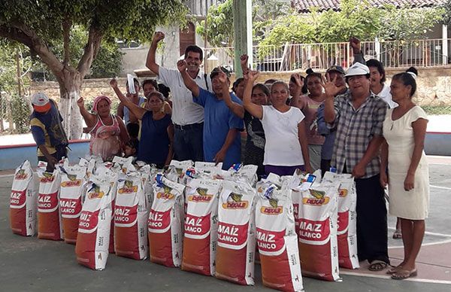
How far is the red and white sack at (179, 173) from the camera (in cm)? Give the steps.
Edge pixels: (190, 160), (179, 183)
Real size ≈ 22.1 cm
Size in the image = sqrt((190 - 179)^2 + (183 - 160)^2) = 25 px
Focal length ≈ 600 px
Distance = focal length * real size / size in the image = 600 * 22.1 / 25 = 530.4 cm
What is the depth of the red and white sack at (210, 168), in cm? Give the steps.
Edge pixels: (194, 168), (222, 170)
Real size ≈ 24.1 cm
Size in the image = sqrt((222 - 194)^2 + (170 - 168)^2) = 28 px
Distance = focal length * real size / size in the image = 600 * 24.1 / 28 = 516.4 cm
